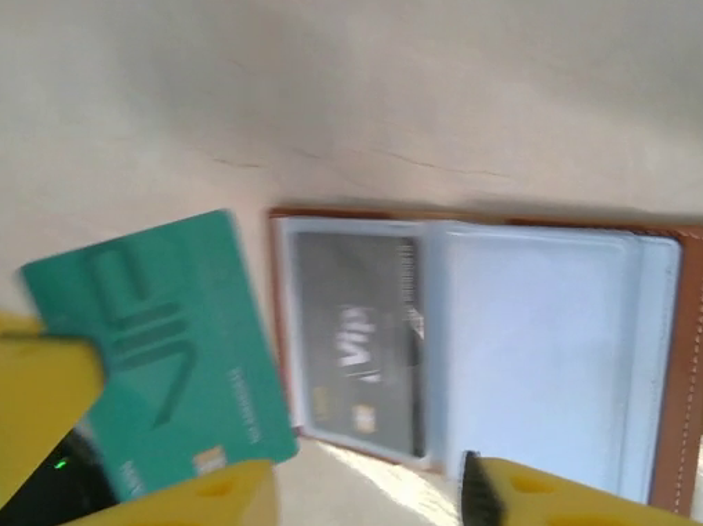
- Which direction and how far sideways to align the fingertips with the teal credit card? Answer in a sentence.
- It's 5.0 cm to the left.
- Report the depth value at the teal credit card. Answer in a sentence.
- The camera is 15.3 cm from the teal credit card.
